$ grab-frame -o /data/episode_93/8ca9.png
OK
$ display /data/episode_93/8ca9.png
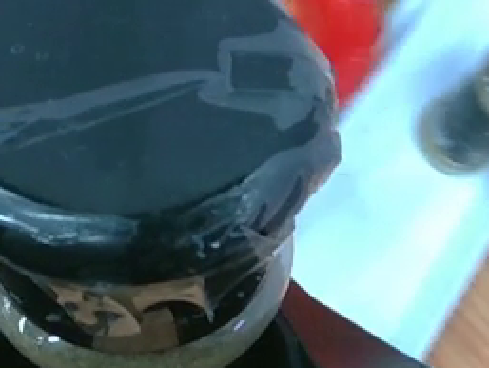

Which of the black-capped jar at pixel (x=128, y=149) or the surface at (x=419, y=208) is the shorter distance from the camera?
The black-capped jar at pixel (x=128, y=149).
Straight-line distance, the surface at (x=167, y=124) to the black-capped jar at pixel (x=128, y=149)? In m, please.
It's about 0.005 metres.
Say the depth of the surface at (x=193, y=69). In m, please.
I'd say 0.072 metres.
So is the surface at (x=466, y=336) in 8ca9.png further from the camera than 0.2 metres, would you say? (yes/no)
yes
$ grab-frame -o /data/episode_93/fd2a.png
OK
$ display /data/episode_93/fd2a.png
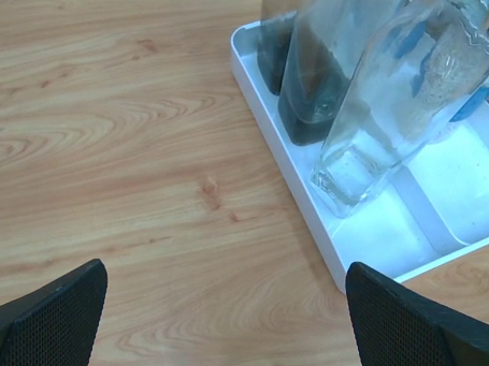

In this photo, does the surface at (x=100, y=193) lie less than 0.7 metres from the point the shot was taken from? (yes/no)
yes
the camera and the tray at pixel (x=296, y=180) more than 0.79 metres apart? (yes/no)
no
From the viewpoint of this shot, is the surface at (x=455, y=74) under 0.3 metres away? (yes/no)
yes
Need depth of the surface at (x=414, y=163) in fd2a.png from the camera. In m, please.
The camera is 0.398 metres from the surface at (x=414, y=163) in fd2a.png.
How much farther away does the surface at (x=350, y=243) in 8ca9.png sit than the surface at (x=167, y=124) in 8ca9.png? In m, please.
Estimated 0.290 metres.
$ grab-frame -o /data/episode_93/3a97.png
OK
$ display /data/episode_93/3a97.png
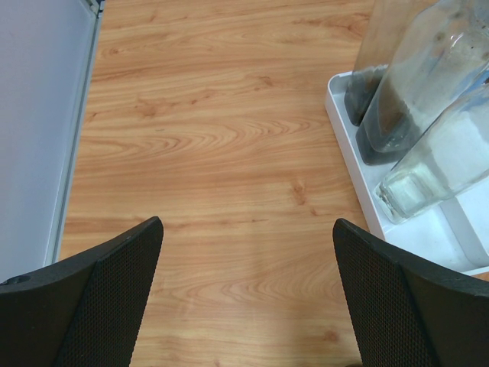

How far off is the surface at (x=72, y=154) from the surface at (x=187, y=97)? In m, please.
Looks like 0.219 metres.
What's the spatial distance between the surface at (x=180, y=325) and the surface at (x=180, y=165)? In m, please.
approx 0.205 metres
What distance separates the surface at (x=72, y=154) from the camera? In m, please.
Its depth is about 0.493 metres.
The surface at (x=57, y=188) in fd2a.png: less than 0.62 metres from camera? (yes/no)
yes
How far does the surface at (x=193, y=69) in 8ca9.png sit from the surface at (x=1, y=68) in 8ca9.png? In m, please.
Around 0.019 metres.
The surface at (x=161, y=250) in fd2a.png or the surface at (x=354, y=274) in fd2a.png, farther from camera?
The surface at (x=161, y=250) in fd2a.png.
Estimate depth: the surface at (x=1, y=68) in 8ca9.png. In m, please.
It's roughly 0.068 metres from the lens.
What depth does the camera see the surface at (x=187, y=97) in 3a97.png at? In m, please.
The camera is 0.453 metres from the surface at (x=187, y=97) in 3a97.png.
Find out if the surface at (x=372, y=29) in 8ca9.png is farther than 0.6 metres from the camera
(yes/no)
no
